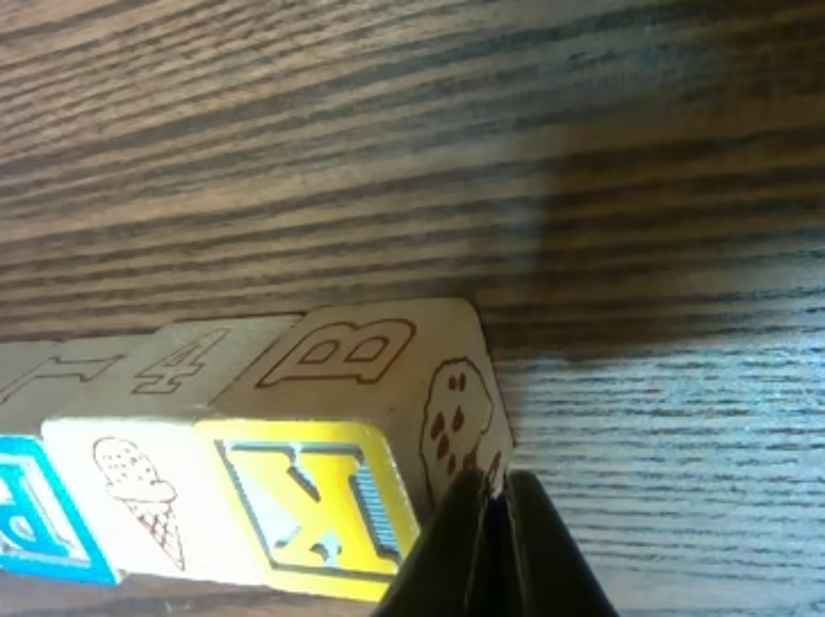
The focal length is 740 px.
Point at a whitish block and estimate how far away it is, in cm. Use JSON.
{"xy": [121, 440], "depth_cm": 10.0}
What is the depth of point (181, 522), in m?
0.103
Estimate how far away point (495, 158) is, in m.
0.098
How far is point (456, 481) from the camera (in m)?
0.087
